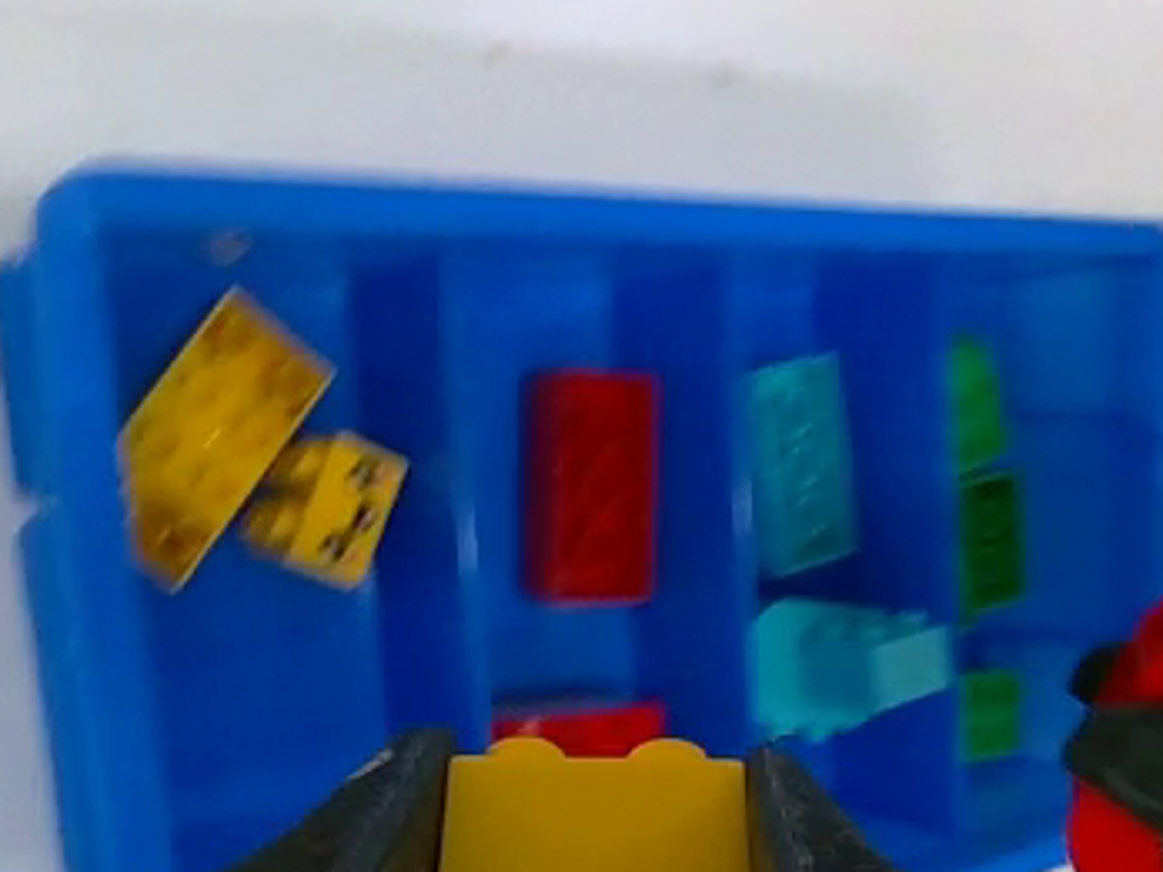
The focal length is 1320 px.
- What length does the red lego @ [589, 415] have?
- 0.063 meters
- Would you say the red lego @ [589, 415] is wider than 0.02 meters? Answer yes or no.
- yes
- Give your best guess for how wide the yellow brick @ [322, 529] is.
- 0.031 meters
